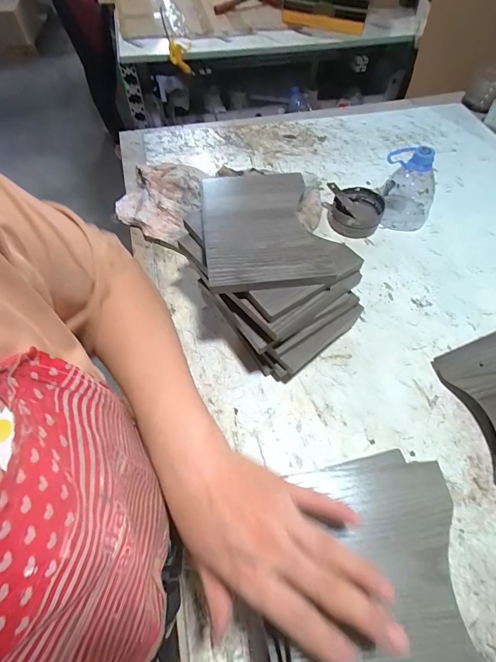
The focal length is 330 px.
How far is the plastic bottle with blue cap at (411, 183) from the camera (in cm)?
58.1
